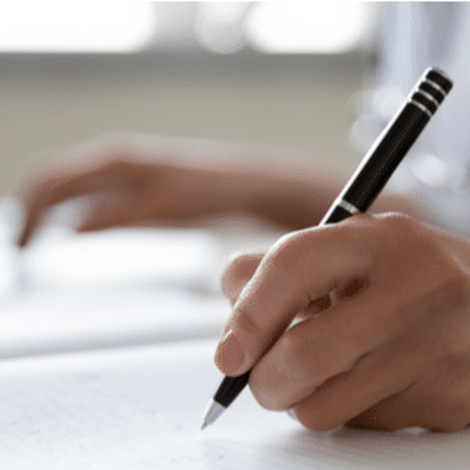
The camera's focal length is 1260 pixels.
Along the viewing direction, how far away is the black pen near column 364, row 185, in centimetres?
39.3 cm.
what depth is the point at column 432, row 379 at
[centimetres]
37.8 cm.
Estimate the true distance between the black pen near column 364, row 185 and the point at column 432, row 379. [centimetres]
6.4 cm.
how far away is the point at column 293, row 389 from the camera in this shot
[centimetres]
37.0 cm.
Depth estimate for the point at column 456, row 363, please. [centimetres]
38.2 cm.
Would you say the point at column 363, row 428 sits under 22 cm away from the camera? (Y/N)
N.
